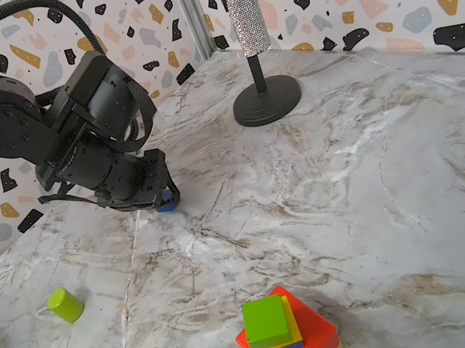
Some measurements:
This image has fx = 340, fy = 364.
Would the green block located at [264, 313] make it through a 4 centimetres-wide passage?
Yes

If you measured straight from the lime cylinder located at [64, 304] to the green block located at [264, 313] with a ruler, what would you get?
About 29.4 centimetres

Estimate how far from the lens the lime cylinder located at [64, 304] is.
About 43.6 centimetres

